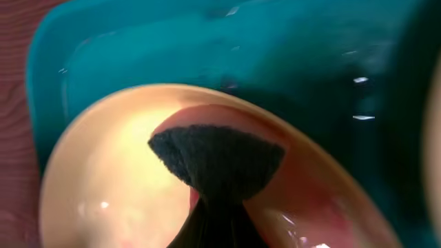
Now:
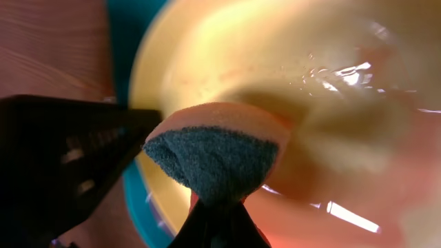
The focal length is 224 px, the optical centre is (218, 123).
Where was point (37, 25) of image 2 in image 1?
out of view
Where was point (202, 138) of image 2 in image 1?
moved
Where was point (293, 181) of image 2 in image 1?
out of view
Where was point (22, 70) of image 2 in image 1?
out of view
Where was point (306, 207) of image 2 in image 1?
out of view
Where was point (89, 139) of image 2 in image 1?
out of view
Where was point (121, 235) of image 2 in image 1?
out of view
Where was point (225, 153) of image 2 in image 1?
moved
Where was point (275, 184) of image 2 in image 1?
out of view
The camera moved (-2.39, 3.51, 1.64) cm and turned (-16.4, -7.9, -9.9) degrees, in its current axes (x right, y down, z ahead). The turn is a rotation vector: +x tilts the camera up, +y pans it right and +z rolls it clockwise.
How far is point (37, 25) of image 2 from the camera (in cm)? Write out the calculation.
Same point in image 1: out of view, so can't triangulate
Depth by eye ≈ 25.2 cm
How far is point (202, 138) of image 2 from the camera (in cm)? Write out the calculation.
Same point in image 1: it moved, so can't triangulate
Depth by eye ≈ 8.4 cm
